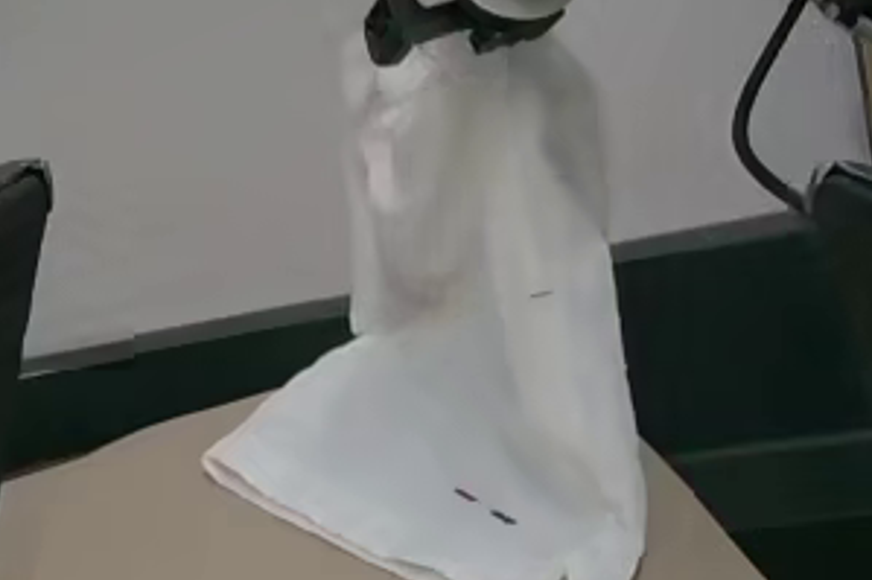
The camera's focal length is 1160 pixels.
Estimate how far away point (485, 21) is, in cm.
49.7
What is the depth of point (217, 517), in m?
0.58
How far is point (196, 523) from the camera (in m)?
0.57
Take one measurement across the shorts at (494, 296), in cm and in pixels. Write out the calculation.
Physical span ≈ 24.6 cm
Edges: (400, 576), (575, 60)
Span in pixels = √((575 − 400)² + (576 − 60)²) = 545 px
